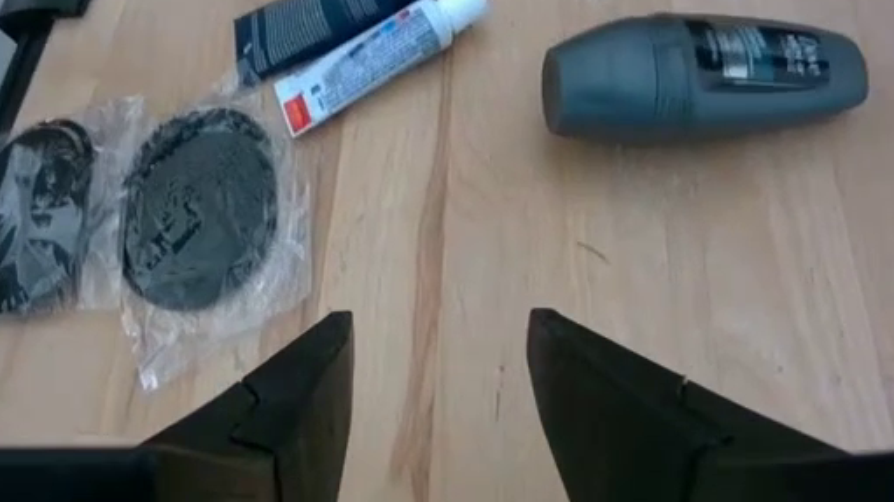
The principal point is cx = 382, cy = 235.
**Question:** What are the coordinates, in millimetres, of the dark packet in a camera-centered frame with axes x right, y down, z forward?
**Answer:** [-26, -106, 257]

**Question:** What are the camera-frame x, y, z coordinates of the white printed tube, in millimetres? The axes are x right, y down, z forward.
**Answer:** [-2, -78, 244]

**Question:** How far is the dark grey bottle from the closed-fingertip point along each camera axis (x right, y down, z forward)? Report x, y, z in millimetres, measured from the fingertips.
**Answer:** [95, -71, 78]

